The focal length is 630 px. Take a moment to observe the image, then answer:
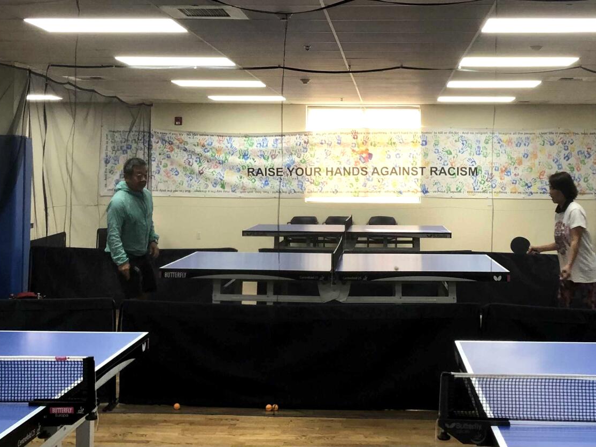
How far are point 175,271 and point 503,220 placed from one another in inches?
120

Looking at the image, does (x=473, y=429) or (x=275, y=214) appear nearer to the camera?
(x=473, y=429)

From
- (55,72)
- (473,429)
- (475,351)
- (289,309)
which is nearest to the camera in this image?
(473,429)

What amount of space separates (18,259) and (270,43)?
3004 millimetres

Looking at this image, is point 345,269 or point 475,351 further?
point 345,269

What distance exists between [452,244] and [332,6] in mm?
3223

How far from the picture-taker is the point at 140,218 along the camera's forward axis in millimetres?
4605

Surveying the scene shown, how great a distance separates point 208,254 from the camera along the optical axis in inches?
213

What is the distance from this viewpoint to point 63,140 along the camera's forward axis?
5.73 meters

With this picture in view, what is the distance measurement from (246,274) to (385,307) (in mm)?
1239

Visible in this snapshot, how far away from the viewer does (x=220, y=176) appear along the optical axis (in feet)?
19.9

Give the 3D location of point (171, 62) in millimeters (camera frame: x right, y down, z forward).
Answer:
(-1143, -1449, 5644)

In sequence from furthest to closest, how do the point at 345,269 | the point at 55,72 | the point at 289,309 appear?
the point at 55,72
the point at 345,269
the point at 289,309

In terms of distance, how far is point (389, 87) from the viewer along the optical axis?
6.12m

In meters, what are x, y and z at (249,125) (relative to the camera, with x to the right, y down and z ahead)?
(-0.47, -0.95, 6.09)

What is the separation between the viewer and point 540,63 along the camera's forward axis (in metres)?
5.31

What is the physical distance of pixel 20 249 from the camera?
18.6 feet

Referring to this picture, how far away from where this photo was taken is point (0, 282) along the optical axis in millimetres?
5568

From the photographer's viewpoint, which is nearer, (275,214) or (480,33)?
(480,33)

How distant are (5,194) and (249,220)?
7.26 feet

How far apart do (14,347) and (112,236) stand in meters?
1.96

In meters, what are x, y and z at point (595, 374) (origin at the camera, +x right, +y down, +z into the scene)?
(1.06, 0.54, 2.23)

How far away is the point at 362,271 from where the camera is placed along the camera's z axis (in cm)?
439
